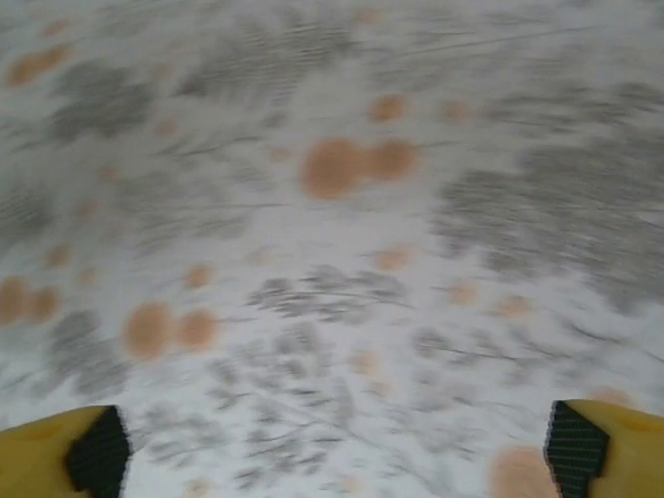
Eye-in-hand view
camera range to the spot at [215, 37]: 42.3 cm
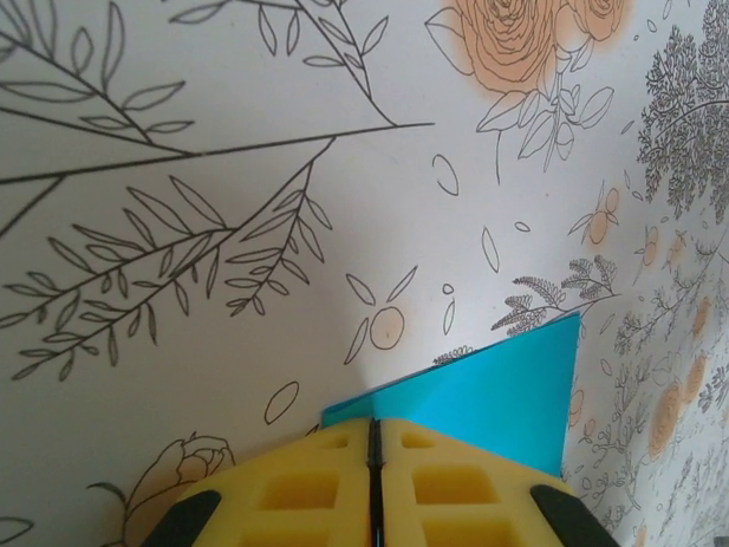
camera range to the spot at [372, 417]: 8.7 cm
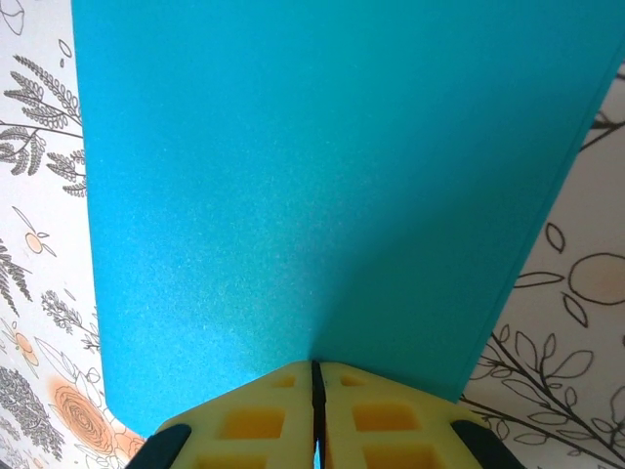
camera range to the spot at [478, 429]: 6.0 cm
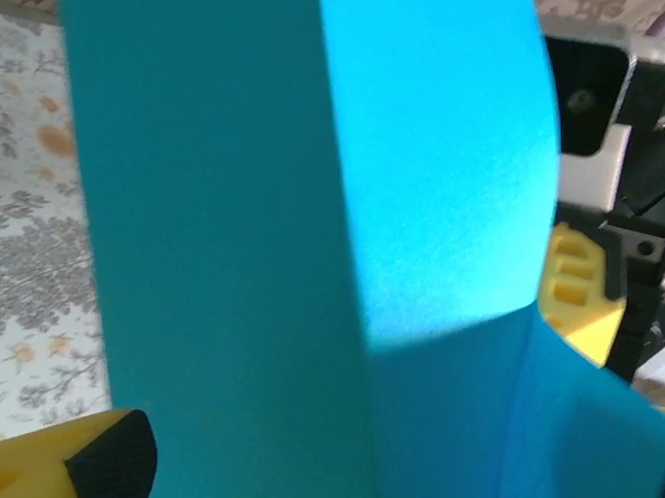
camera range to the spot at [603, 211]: 19.6 cm
